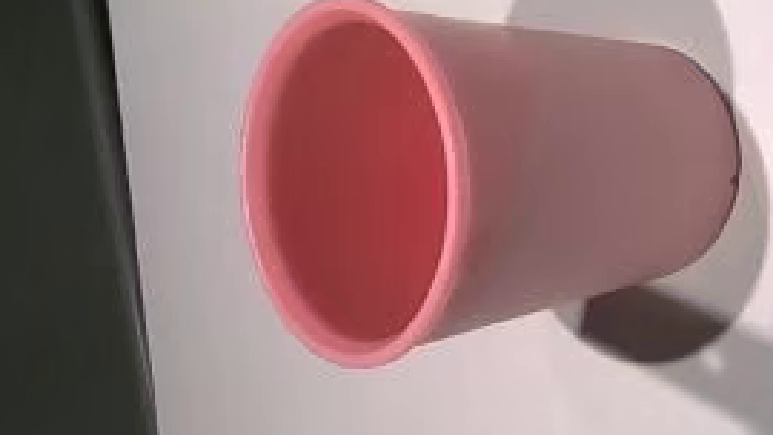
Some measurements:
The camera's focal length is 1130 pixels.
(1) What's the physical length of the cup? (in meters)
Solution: 0.097m
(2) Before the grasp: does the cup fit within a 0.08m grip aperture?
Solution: Yes
